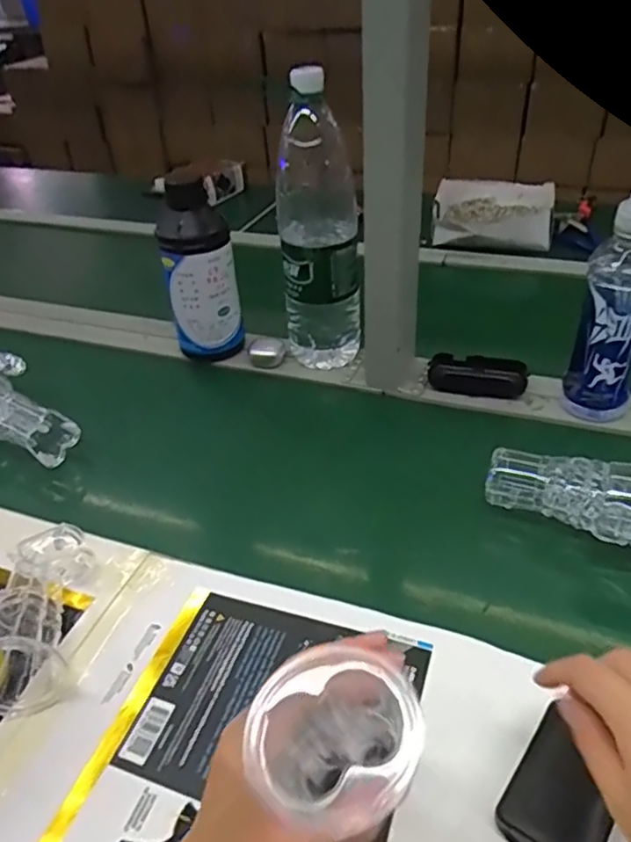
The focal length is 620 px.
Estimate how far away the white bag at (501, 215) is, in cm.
107.4
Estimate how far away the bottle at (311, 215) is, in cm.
70.0
